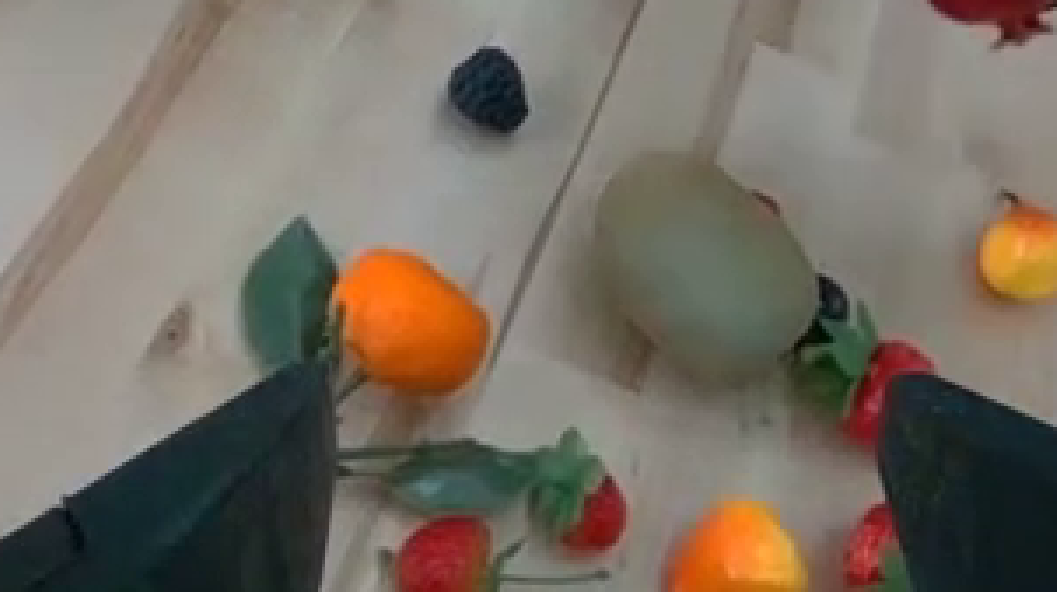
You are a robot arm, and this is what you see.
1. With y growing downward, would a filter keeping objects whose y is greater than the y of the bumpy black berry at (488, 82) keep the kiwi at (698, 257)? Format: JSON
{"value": "yes"}
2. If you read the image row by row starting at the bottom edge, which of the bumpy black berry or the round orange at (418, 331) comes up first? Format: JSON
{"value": "the round orange"}
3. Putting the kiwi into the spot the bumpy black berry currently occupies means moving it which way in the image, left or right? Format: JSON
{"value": "left"}
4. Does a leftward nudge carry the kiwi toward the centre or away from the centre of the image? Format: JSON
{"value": "toward the centre"}
